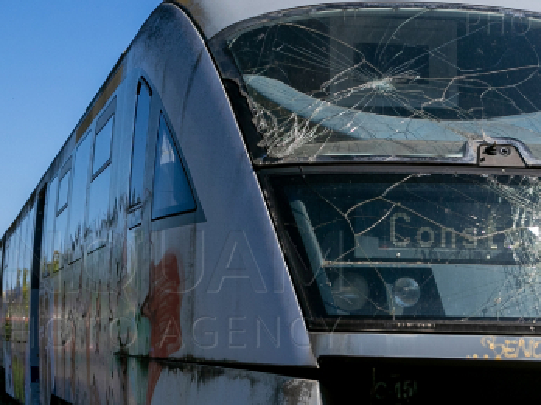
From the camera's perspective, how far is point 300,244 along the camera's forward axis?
448 cm

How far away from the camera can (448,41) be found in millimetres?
5357

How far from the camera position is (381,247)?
4.50m

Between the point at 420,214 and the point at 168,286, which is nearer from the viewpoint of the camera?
the point at 420,214

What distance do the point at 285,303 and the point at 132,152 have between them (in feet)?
7.89

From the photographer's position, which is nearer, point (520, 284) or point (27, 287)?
point (520, 284)

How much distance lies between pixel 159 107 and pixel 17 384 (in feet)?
36.5

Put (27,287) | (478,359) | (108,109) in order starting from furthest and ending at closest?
(27,287) > (108,109) > (478,359)

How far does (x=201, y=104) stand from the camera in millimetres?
5228

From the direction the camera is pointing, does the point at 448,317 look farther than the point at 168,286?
No

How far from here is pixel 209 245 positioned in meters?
4.95

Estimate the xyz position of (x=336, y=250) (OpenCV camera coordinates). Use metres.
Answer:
(0.27, 0.20, 4.48)

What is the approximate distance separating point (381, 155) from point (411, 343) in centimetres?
86

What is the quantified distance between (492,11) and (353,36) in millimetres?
767

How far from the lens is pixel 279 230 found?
14.8 feet

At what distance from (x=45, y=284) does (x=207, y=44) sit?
6790mm

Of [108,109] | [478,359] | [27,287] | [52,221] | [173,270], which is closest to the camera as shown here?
[478,359]

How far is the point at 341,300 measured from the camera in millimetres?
4383

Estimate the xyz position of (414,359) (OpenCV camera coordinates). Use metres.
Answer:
(0.57, 0.63, 4.30)

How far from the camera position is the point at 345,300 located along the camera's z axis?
4.39 meters

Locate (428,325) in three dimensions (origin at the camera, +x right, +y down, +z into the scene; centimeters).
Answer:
(63, 50, 434)

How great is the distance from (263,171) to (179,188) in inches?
32.3

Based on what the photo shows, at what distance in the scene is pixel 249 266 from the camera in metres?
4.60
